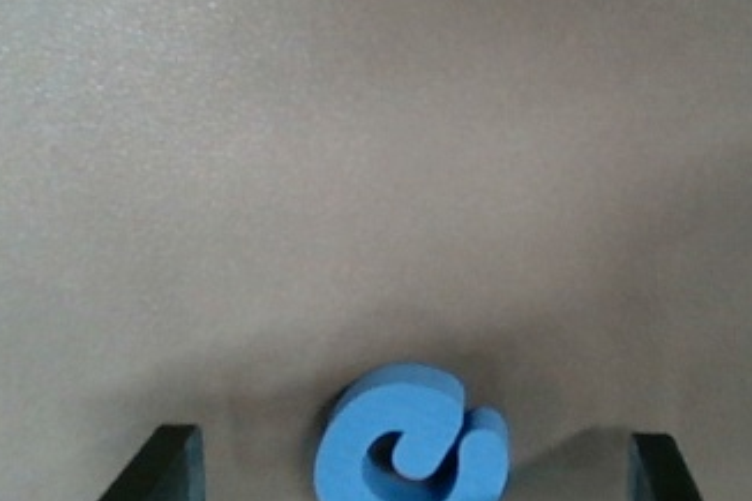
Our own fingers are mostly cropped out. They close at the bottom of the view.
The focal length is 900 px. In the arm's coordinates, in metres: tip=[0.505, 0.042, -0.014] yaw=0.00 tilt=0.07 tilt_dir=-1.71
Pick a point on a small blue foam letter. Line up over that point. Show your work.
Small blue foam letter: at (414, 460)
Where the gripper would land: (414, 489)
Gap right in the picture ≈ 0.001 m
Gap up in the picture ≈ 0.012 m
Picture right, in the arm's axes = (cos(yaw), sin(yaw)) = (cos(0.00), sin(0.00)) = (1.000, 0.000)
Picture up, in the arm's axes = (-sin(yaw), cos(yaw)) = (0.000, 1.000)
Move = gap right * picture right + gap up * picture up = 0.001 * (1.000, 0.000) + 0.012 * (0.000, 1.000) = (0.001, 0.012) m
New position = tip + move = (0.505, 0.042) + (0.001, 0.012) = (0.506, 0.054) m
Distance to move = sqrt(0.001^2 + 0.012^2) = 0.012 m
Already lined up (within 0.02 m)? 0.012 < 0.02, so yes
